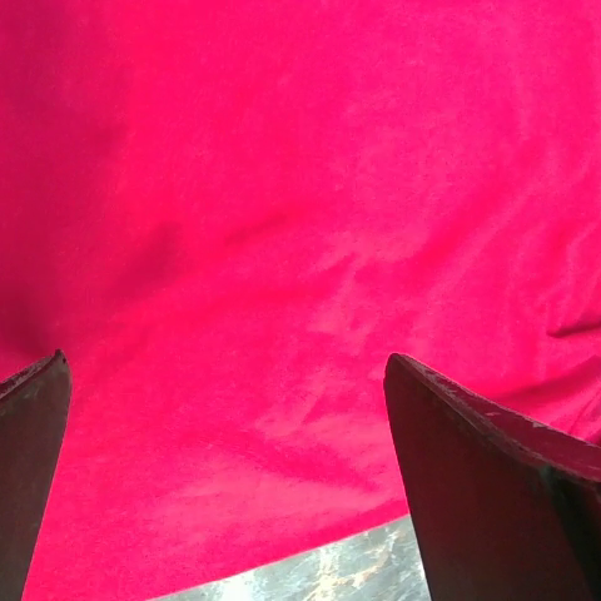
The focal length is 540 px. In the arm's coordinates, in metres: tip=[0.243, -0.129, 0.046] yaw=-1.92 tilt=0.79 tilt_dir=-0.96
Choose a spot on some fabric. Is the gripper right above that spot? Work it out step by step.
Fabric: at (238, 194)
Spot straight below the gripper: (170, 333)
Gap right in the picture ≈ 0.025 m
Gap up in the picture ≈ 0.044 m
Picture right, in the arm's axes = (cos(yaw), sin(yaw)) = (cos(-1.92), sin(-1.92)) = (-0.342, -0.940)
Picture up, in the arm's axes = (-sin(yaw), cos(yaw)) = (0.940, -0.342)
Move = gap right × picture right + gap up × picture up = 0.025 × (-0.342, -0.940) + 0.044 × (0.940, -0.342) = (0.033, -0.039) m
Goal = tip + move = (0.243, -0.129) + (0.033, -0.039) = (0.276, -0.168) m
Distance to move = √(0.033² + (-0.039)²) = 0.051 m
Lined up (within 0.02 m)? 0.051 ≥ 0.02, so no
